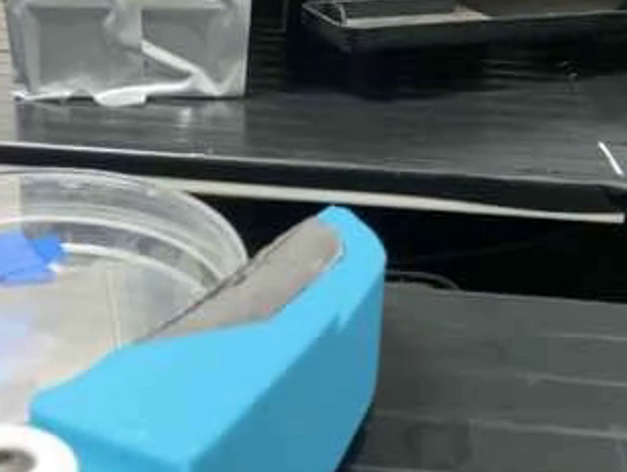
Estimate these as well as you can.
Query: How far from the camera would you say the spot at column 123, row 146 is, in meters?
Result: ~0.289 meters
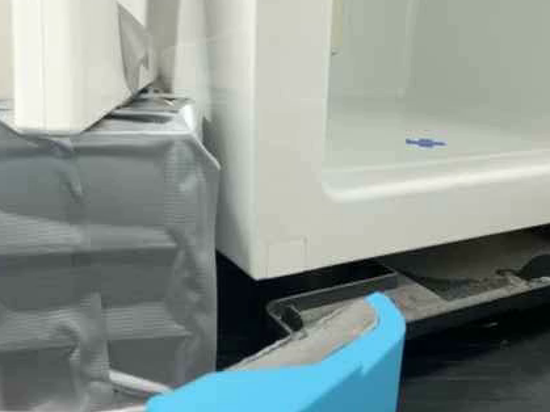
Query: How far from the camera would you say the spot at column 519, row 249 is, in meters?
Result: ~0.331 meters
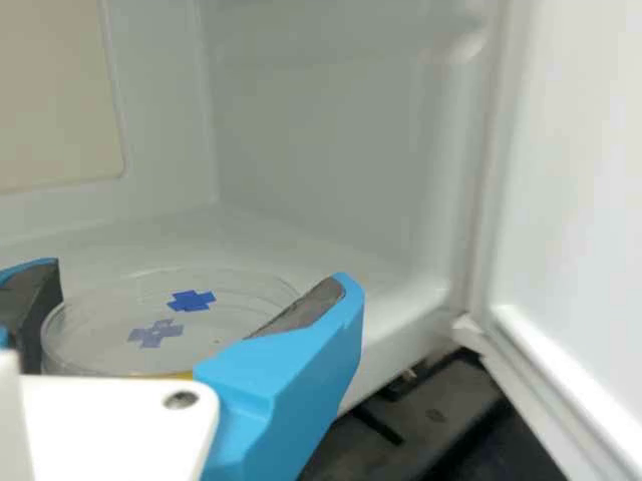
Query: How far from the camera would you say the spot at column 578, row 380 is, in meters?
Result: ~0.170 meters
